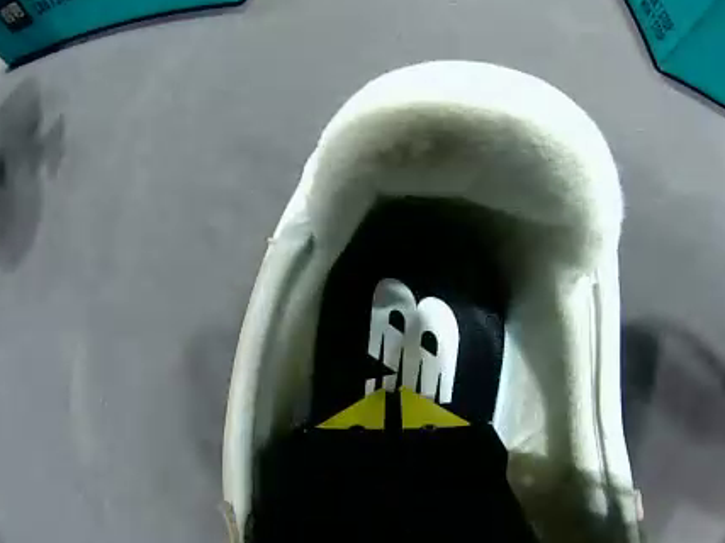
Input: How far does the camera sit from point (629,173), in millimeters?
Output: 156mm
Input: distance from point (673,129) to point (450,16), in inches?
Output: 6.7in
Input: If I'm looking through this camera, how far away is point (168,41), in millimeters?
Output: 190mm
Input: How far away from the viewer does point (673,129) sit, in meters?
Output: 0.161m
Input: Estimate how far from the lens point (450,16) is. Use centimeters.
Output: 18.1cm
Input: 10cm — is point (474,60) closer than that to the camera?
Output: No
